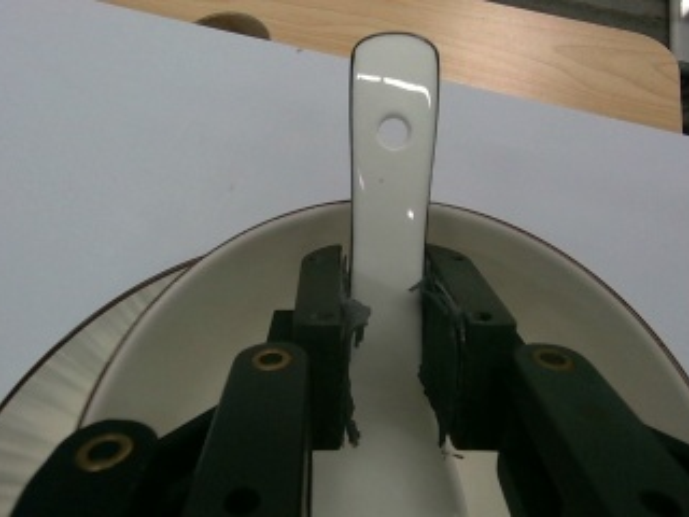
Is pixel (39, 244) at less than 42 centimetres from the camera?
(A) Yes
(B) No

A

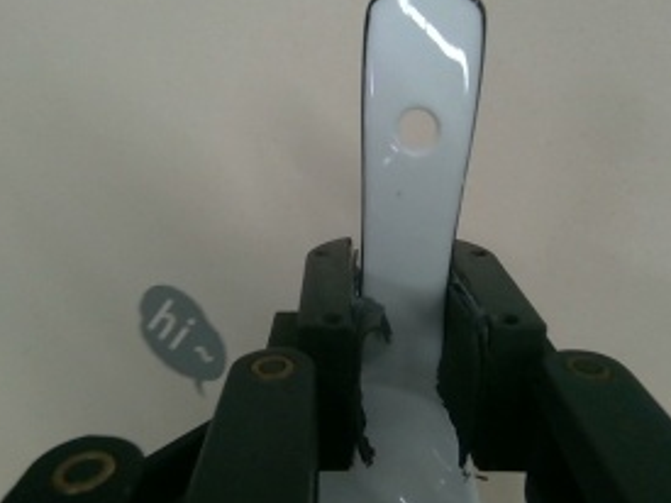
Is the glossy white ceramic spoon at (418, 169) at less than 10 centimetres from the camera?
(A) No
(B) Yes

B

